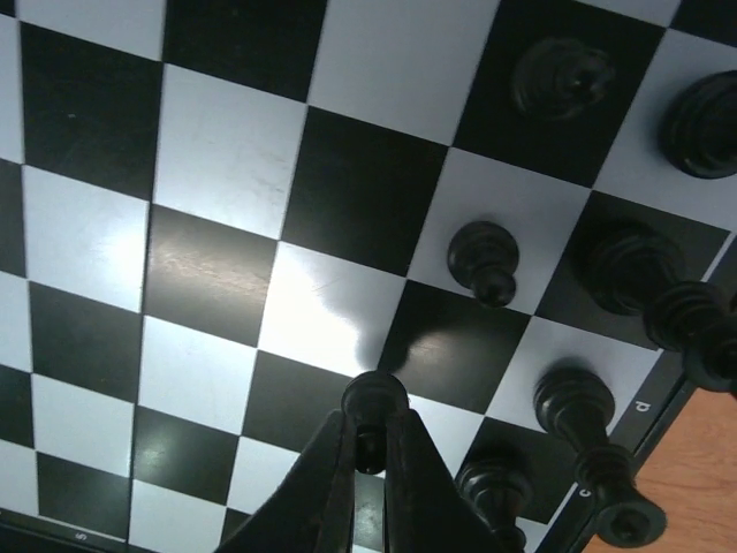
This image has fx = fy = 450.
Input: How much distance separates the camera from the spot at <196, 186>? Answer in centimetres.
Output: Roughly 10.5 centimetres
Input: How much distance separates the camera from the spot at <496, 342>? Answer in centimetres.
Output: Roughly 11.2 centimetres
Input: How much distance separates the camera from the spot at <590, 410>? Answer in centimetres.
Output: Roughly 10.3 centimetres
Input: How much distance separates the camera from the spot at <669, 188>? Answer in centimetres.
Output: Roughly 9.4 centimetres
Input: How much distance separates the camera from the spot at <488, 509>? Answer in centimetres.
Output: Roughly 11.8 centimetres
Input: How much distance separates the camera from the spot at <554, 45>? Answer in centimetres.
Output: Roughly 8.2 centimetres
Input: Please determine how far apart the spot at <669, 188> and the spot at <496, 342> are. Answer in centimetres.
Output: Roughly 5.0 centimetres
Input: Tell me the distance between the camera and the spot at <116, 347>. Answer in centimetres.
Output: Roughly 12.5 centimetres
